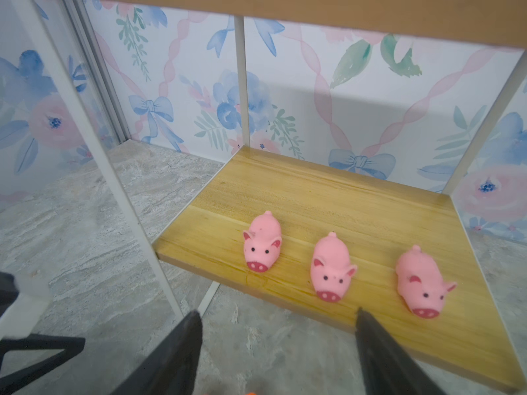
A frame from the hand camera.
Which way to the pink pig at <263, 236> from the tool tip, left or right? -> left
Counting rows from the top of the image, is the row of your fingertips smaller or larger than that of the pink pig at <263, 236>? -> larger
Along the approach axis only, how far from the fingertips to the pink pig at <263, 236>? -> 3.5 in
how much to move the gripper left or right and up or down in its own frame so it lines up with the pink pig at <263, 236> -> left 0.4 in, down 0.9 in
